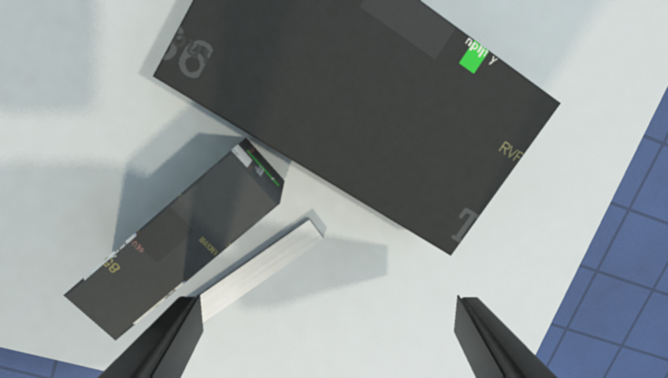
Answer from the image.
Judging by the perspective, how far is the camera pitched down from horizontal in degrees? around 76 deg
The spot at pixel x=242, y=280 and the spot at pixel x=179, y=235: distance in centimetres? around 4.3 centimetres
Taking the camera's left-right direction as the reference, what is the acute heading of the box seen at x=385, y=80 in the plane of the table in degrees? around 32 deg
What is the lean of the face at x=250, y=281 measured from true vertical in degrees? around 90 deg
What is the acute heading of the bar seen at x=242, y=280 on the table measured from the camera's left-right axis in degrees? around 35 deg
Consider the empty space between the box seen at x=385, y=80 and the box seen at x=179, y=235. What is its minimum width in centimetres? around 0.5 centimetres
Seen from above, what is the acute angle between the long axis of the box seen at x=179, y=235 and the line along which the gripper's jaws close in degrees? around 40 deg
